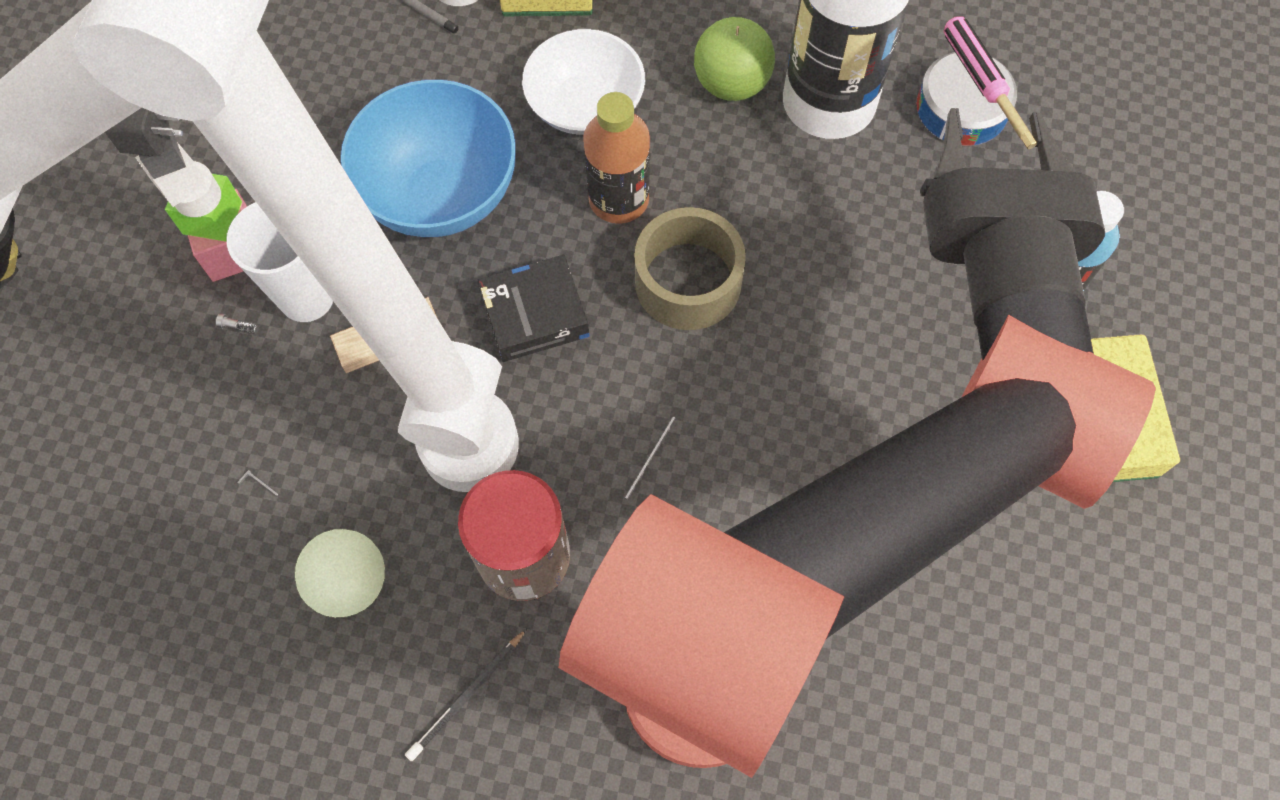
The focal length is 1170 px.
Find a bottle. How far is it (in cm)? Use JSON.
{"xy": [617, 160], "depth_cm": 96.2}
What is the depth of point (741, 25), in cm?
104.9
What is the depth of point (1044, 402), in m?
0.698
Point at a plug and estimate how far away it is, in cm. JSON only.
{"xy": [142, 133], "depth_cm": 84.8}
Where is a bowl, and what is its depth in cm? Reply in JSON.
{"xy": [430, 157], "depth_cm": 107.2}
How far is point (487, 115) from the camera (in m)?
1.044
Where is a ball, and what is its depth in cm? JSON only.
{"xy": [339, 573], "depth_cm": 86.7}
